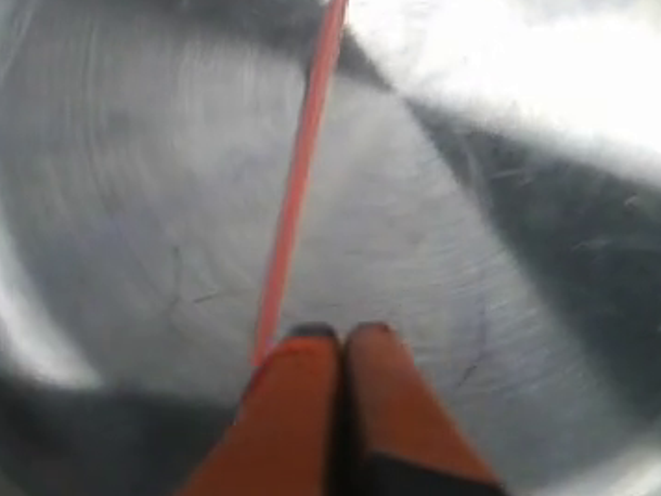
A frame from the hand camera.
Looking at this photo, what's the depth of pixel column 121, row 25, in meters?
0.228
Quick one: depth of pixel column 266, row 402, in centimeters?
9.6
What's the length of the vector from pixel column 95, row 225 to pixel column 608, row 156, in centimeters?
13.0
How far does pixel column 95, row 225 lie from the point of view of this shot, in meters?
0.231
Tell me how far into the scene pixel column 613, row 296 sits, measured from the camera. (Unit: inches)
9.1
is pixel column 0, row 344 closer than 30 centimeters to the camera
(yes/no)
yes
